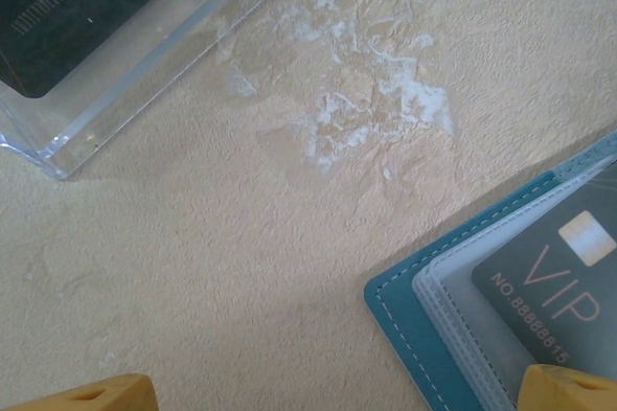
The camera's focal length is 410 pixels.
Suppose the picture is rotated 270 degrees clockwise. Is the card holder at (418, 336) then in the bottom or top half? top
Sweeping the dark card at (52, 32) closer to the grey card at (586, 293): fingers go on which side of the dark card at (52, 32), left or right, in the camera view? left
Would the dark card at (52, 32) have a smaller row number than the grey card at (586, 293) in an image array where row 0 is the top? yes
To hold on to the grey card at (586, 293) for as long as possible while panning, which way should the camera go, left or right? right
